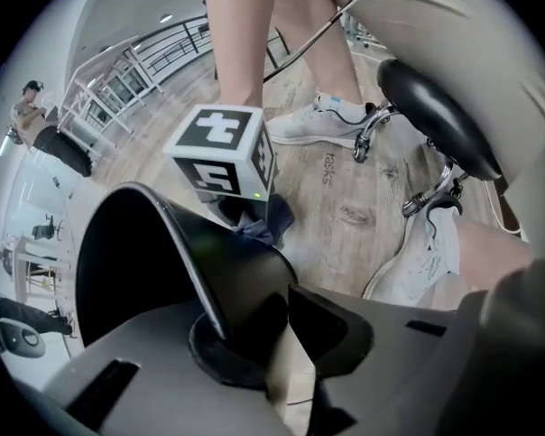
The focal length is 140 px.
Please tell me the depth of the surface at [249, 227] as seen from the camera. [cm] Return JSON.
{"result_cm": 20.8}
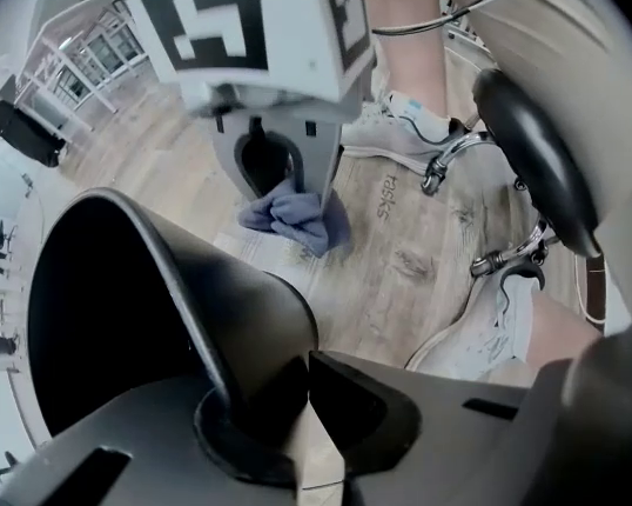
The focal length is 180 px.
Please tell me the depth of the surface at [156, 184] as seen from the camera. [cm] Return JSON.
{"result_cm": 35.4}
